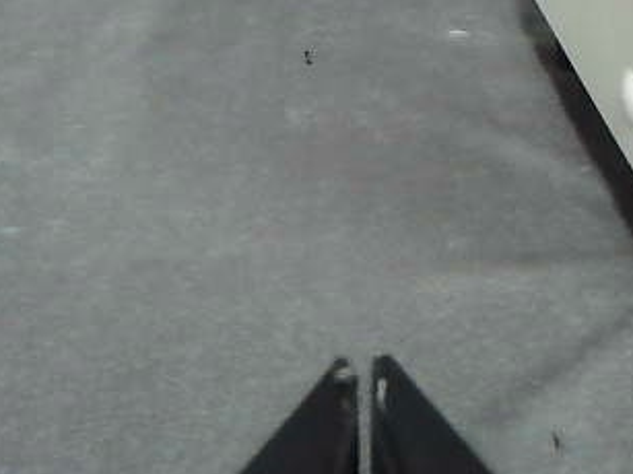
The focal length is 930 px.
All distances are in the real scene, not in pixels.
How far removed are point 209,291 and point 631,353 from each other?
13.7cm

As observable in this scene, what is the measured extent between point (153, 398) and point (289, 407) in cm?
4.1

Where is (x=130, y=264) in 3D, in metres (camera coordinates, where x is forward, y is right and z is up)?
(0.335, -0.065, -0.010)

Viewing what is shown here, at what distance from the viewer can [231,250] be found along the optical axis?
337 millimetres

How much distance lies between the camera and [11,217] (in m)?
0.365

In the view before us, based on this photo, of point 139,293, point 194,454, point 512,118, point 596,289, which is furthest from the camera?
point 512,118

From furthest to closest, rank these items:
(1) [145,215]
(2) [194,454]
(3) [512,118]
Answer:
(3) [512,118], (1) [145,215], (2) [194,454]

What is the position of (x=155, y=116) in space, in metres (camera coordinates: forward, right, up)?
(0.417, -0.071, 0.054)

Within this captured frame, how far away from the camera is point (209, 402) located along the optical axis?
28.0 cm

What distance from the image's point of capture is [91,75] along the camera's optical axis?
457 mm

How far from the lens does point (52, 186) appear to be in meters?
0.380

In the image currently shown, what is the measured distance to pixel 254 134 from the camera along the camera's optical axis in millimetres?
398

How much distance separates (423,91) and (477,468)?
13.34 inches

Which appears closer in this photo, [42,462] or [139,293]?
[42,462]

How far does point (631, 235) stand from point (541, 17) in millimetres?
182

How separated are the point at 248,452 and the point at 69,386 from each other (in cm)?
6.4

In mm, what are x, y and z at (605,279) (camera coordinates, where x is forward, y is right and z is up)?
(305, 95, -14)

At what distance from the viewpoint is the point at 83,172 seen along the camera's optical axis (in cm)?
38.6

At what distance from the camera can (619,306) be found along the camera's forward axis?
294 millimetres

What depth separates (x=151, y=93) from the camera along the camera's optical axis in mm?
436

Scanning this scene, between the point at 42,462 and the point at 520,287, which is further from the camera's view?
the point at 520,287

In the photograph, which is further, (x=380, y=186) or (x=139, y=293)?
(x=380, y=186)

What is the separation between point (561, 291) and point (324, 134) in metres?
0.134
